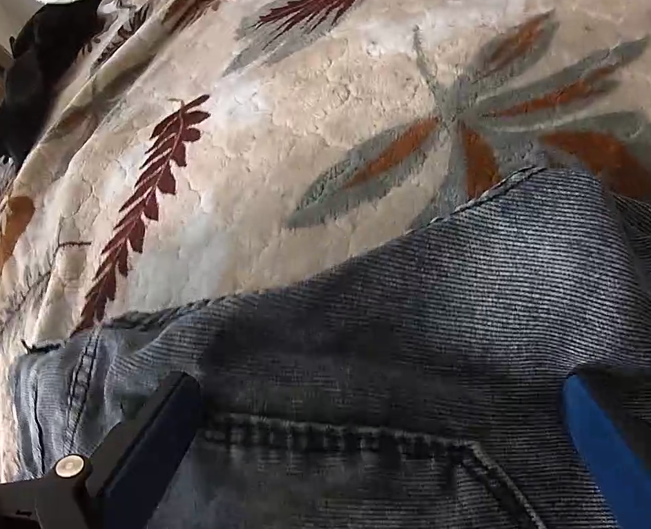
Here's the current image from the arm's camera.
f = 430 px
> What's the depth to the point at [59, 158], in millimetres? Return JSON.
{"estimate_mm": 377}
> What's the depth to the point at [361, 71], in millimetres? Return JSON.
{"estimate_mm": 200}
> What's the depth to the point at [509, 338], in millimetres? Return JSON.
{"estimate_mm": 95}
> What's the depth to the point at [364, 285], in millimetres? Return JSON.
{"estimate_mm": 110}
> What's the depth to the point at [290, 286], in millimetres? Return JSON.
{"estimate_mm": 116}
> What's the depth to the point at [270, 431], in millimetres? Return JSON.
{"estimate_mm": 101}
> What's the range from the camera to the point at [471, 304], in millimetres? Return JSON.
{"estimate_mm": 100}
